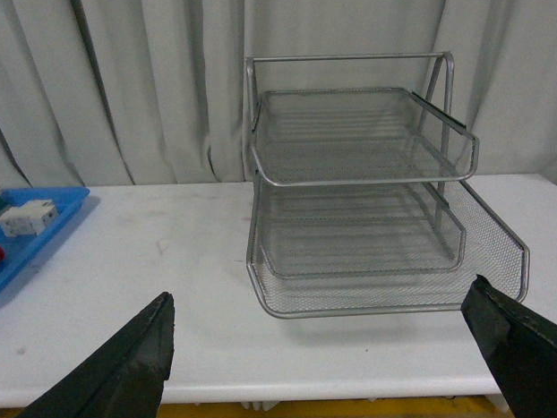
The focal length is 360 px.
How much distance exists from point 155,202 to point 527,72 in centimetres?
72.2

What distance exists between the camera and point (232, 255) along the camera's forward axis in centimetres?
55.3

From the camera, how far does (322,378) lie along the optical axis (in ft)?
1.213

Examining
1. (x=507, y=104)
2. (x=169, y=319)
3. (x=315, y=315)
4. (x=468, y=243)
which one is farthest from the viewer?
(x=507, y=104)

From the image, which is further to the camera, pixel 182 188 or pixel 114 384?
pixel 182 188

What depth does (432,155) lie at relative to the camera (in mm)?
536

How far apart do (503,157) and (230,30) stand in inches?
23.40

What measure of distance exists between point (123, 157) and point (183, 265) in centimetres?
32.0

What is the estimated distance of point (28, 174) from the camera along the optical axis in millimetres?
746

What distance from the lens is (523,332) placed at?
78 mm

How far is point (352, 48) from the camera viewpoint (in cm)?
62.7

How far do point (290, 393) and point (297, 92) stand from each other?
0.504 metres

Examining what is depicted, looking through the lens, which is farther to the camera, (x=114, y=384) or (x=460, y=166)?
(x=460, y=166)

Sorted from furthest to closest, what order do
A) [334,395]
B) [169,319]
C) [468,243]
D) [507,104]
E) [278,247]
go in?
1. [507,104]
2. [278,247]
3. [468,243]
4. [334,395]
5. [169,319]

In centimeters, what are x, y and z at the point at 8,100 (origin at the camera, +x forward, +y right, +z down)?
(65.7, -50.2, -20.2)

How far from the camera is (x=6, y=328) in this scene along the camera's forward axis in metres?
0.442

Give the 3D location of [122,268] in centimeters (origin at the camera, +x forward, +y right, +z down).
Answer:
(53.6, -23.7, 9.0)

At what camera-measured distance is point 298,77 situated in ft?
2.136

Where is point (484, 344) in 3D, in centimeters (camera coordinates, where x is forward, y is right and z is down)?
(9.2, 5.4, 3.5)

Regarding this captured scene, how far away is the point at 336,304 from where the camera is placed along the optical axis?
32.1cm

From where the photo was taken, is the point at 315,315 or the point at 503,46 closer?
the point at 315,315

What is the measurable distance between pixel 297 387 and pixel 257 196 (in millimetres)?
217

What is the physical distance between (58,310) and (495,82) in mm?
785
